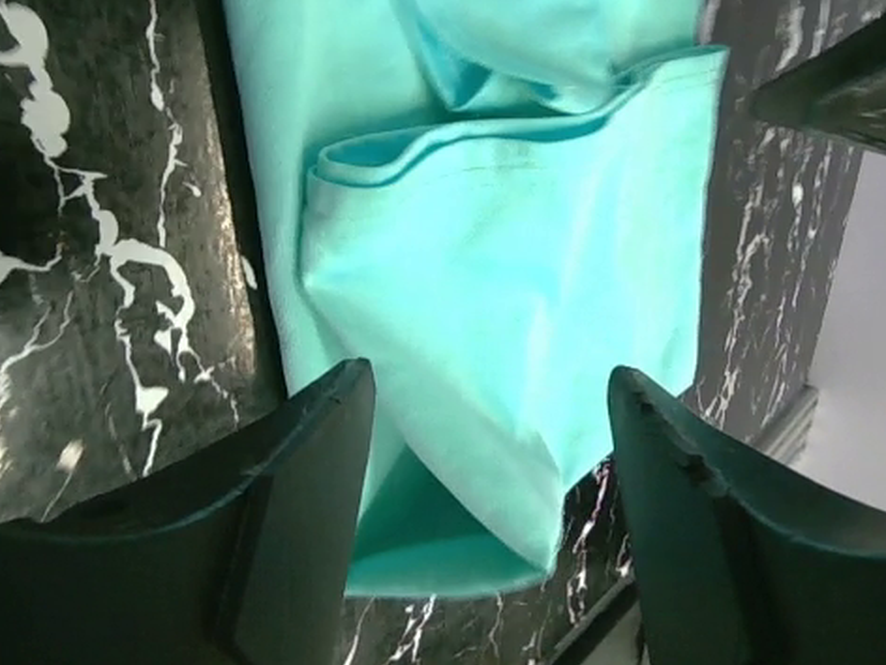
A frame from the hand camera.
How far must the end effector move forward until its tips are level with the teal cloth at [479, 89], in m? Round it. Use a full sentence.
The forward offset of the teal cloth at [479, 89] from the gripper's fingertips along the tool axis is 0.10 metres.
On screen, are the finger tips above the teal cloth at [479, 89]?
No.
